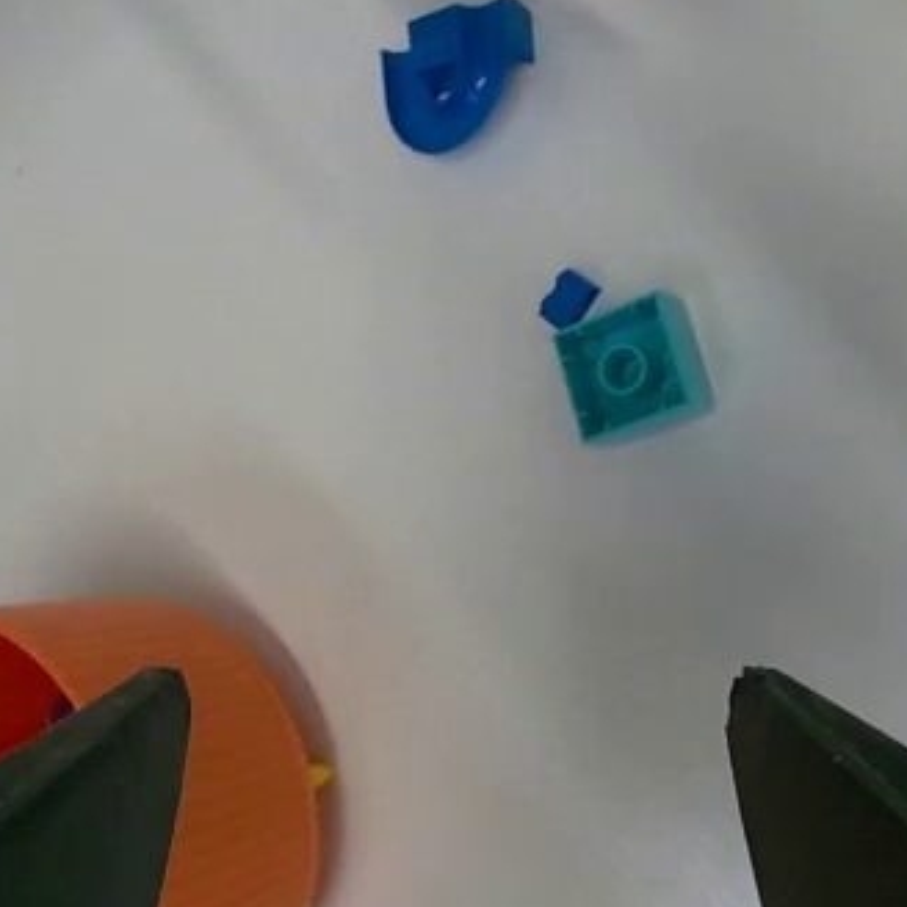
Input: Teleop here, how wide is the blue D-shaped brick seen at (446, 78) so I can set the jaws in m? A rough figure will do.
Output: 0.05
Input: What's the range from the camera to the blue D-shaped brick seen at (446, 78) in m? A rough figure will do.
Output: 0.32
